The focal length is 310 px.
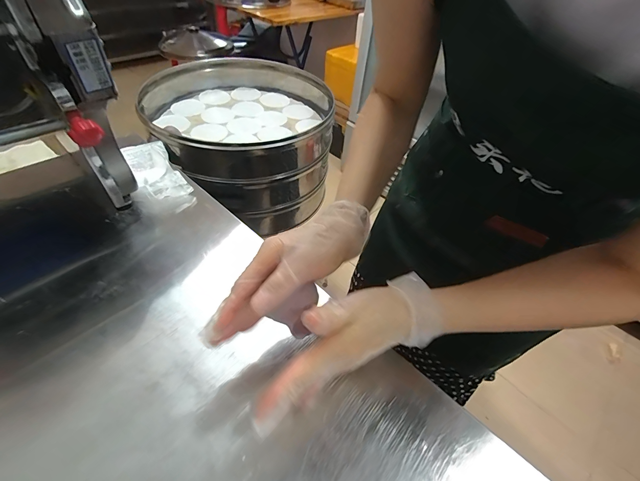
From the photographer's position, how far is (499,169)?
0.331 meters

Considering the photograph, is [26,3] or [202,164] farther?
[202,164]

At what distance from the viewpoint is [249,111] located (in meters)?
0.939

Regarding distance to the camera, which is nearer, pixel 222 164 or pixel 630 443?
pixel 222 164

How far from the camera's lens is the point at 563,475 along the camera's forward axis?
39.03 inches

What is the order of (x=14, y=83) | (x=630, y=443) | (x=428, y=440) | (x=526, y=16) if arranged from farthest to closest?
1. (x=630, y=443)
2. (x=14, y=83)
3. (x=428, y=440)
4. (x=526, y=16)

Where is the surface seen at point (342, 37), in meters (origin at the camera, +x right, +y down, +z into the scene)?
(0.146, -1.327, 2.001)

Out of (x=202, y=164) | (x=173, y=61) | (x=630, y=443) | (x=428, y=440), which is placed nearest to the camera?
(x=428, y=440)

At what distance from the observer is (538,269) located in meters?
0.298

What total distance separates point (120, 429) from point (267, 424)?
160 mm

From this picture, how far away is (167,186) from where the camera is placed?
1.705ft

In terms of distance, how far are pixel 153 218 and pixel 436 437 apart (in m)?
0.495

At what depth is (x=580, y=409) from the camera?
1.140 metres

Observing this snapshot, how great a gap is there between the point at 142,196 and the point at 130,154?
101 mm

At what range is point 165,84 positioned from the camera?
87.7 cm

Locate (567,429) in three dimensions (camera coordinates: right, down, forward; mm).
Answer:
(888, 678, 1096)

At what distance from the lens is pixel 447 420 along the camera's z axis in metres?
0.312

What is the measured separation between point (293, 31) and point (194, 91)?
1.232 meters

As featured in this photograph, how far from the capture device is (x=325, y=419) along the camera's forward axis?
30.8cm

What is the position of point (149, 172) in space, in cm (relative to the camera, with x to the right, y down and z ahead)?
(-29.4, -11.8, 52.8)

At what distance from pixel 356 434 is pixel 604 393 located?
4.616 ft

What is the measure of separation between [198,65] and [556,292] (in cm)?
106.5
